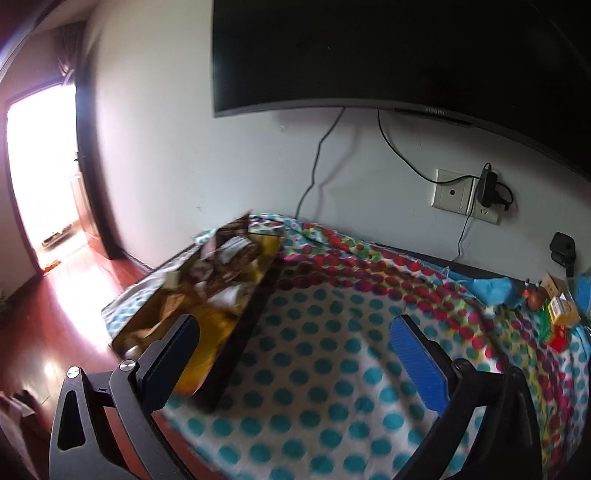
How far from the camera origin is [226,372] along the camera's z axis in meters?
0.23

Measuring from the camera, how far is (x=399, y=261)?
423 millimetres

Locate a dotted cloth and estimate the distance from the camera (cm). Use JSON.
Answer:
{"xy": [332, 355], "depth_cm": 27.6}

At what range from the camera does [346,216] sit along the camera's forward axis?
1.775ft

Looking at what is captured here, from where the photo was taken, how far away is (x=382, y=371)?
24.7 cm

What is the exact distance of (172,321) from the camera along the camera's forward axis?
0.746 feet

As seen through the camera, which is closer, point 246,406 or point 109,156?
point 246,406

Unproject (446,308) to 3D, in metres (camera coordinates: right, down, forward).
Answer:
(0.263, 0.100, 0.325)

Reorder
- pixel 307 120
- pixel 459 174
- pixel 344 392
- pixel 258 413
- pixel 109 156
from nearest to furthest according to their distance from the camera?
pixel 258 413 < pixel 344 392 < pixel 459 174 < pixel 307 120 < pixel 109 156

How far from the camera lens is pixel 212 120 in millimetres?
579

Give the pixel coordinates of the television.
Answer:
(406, 55)

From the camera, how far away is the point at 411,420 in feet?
0.59

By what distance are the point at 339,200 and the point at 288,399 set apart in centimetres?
43.8

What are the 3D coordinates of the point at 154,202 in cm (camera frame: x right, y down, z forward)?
(-68.8, -23.5, 94.3)

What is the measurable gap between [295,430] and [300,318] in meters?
0.17

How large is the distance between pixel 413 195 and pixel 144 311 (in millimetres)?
548

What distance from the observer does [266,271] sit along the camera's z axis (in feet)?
1.15

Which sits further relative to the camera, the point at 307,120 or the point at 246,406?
the point at 307,120

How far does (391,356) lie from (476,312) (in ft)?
0.62
